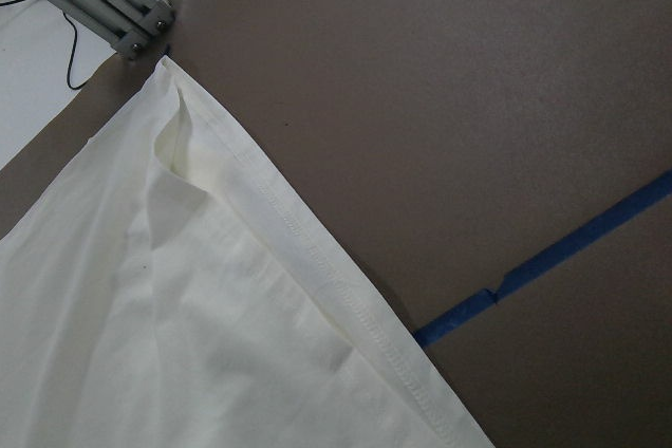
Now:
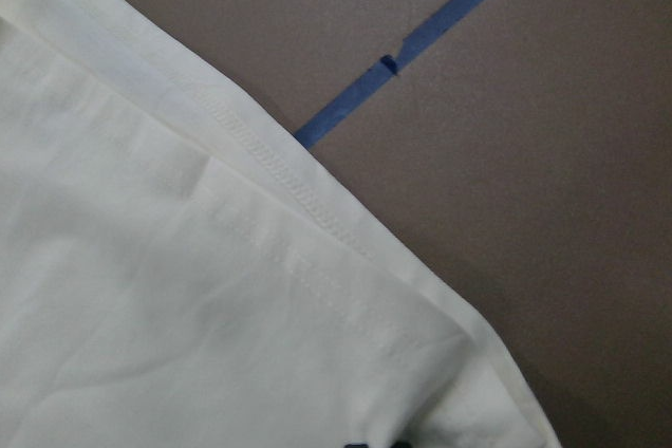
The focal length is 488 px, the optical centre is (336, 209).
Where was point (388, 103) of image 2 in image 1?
[488, 328]
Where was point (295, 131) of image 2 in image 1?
[416, 330]
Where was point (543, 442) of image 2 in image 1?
out of view
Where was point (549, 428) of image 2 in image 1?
out of view
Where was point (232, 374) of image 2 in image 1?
out of view
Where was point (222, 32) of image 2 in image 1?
[365, 236]
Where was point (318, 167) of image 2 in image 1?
[432, 372]
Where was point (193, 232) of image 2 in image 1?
[339, 401]
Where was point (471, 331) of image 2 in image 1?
out of view
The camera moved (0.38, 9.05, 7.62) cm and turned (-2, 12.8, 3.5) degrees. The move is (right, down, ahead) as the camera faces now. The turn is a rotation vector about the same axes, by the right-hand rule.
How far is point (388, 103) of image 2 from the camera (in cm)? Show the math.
Match in image 1: (488, 328)
Lens distortion: small
Corrected for the turn = (488, 328) rotated by (2, -12.8, -3.5) degrees = (380, 300)
Parallax in y = 300 − 103 = 197 px
Pixels from centre = 300 − 209 = 91 px
Depth = (focal length × move down − pixels from centre × move ahead) / parallax = (488 × 9.05 − 91 × 7.62) / 197 = (4416.4 − 693.42) / 197 = 3722.98 / 197 = 18.9 cm
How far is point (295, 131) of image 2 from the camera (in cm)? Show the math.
Match in image 1: (416, 330)
Lens distortion: small
Corrected for the turn = (416, 330) rotated by (2, -12.8, -3.5) degrees = (313, 309)
Parallax in y = 309 − 131 = 178 px
Pixels from centre = 309 − 209 = 100 px
Depth = (focal length × move down − pixels from centre × move ahead) / parallax = (488 × 9.05 − 100 × 7.62) / 178 = (4416.4 − 762) / 178 = 3654.4 / 178 = 20.5 cm
